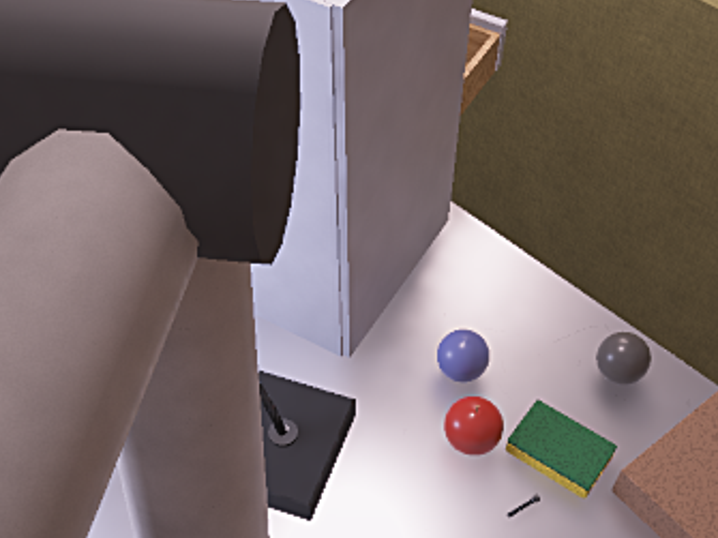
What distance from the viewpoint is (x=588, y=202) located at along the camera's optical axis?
151.5cm

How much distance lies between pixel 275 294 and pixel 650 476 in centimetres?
42.7

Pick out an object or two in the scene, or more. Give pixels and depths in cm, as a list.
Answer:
- sponge (560, 449): 93.3 cm
- ball (464, 354): 97.2 cm

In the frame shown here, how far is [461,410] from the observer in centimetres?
92.8

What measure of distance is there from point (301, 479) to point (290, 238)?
0.234 meters

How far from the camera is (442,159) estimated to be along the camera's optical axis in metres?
1.043

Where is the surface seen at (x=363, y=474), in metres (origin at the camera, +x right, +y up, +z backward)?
(0.004, -0.209, -0.942)

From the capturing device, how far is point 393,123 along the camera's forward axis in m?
0.869

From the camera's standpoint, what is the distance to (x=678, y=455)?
90.5 centimetres

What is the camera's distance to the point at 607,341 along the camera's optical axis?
98.9 centimetres

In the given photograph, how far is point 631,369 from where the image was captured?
0.971 metres

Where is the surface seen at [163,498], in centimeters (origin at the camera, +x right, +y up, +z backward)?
(-10.4, -12.2, -49.5)

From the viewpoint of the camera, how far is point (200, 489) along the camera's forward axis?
492 mm
